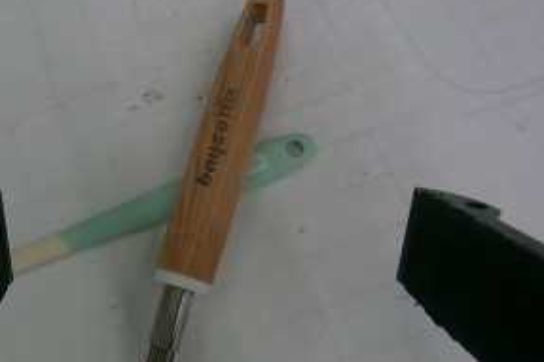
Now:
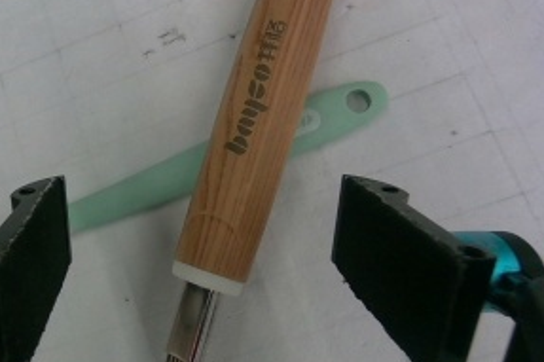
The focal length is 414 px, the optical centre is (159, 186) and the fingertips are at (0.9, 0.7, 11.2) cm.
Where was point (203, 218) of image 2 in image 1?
[179, 234]
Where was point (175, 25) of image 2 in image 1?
[155, 87]
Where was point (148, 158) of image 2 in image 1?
[134, 191]
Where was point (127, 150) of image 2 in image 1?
[117, 185]
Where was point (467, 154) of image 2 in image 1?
[374, 189]
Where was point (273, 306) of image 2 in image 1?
[234, 309]
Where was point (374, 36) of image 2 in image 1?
[305, 101]
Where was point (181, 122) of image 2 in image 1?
[160, 162]
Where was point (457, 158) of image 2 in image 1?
[368, 192]
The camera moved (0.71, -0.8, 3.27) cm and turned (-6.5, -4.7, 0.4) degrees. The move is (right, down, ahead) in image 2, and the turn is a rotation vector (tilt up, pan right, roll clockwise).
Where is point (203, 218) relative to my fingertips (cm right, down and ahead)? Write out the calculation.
In image 1: (179, 234)
Lens distortion: small
With the camera's turn undone = (179, 234) rotated by (6.5, 4.7, -0.4) degrees = (213, 187)
Shift in y = 187 - 218 = -31 px
Pixels from centre = 187 - 186 = 1 px
Depth = (focal length * move down - pixels from centre * move ahead) / shift = (414 * (-0.8) - 1 * 3.27) / (-31) = (-331.2 - 3.27) / (-31) = -334.47 / (-31) = 10.8 cm
Right of the camera = (x - centre x) * depth / focal length = (203 - 159) * 10.8 / 414 = 1.1 cm
Down from the camera = (y - centre y) * depth / focal length = (218 - 186) * 10.8 / 414 = 0.8 cm
Offset = (right, down, depth) - fingertips = (1.1, 0.8, 10.8) - (0.9, 0.7, 11.2) = (0.2, 0.1, -0.4) cm
Is that point where the fingertips would close? yes
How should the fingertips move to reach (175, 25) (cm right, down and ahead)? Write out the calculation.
In image 1: (155, 87)
Lens distortion: small
With the camera's turn undone = (155, 87) rotated by (6.5, 4.7, -0.4) degrees = (189, 35)
Shift in x = 189 - 175 = 14 px
Pixels from centre = 189 - 159 = 30 px
Depth = (focal length * move right - pixels from centre * move ahead) / shift = (414 * 0.71 - 30 * 3.27) / 14 = (293.94 - 98.1) / 14 = 195.84 / 14 = 14.0 cm
Right of the camera = (x - centre x) * depth / focal length = (175 - 159) * 14.0 / 414 = 0.5 cm
Down from the camera = (y - centre y) * depth / focal length = (25 - 186) * 14.0 / 414 = -5.4 cm
Offset = (right, down, depth) - fingertips = (0.5, -5.4, 14.0) - (0.9, 0.7, 11.2) = (-0.4, -6.1, 2.8) cm
Is that point where the fingertips would close? no
